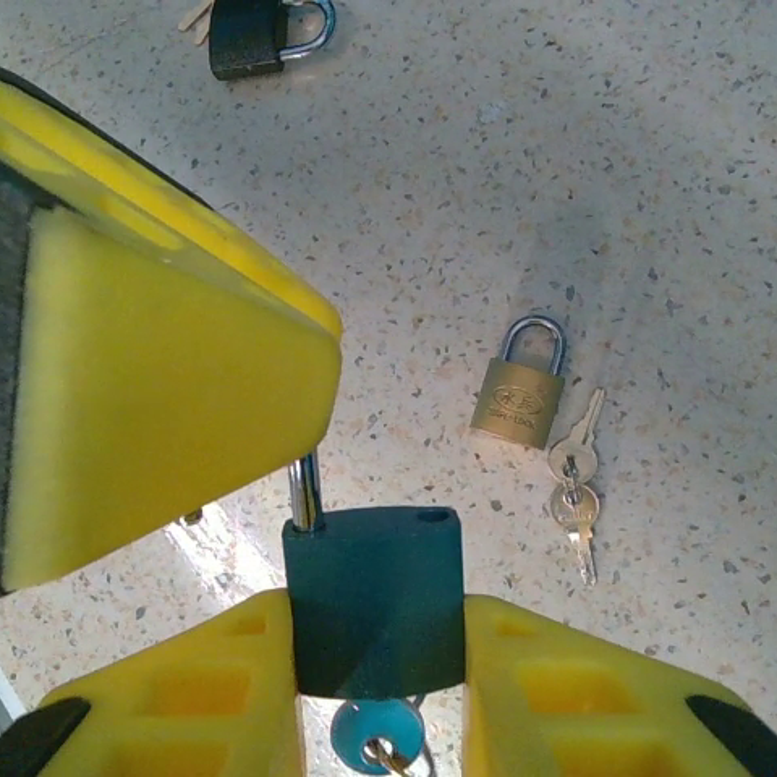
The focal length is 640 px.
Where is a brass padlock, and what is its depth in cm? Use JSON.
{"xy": [518, 397], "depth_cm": 20.0}
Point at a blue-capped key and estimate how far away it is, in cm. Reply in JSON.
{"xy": [373, 732], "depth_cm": 9.0}
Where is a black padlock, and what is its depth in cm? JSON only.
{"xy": [251, 29], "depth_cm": 24.2}
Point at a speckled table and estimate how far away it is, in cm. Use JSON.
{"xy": [761, 195], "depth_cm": 20.0}
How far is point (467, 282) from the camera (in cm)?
22.0
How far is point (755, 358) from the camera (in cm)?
19.4
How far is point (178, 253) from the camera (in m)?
0.063
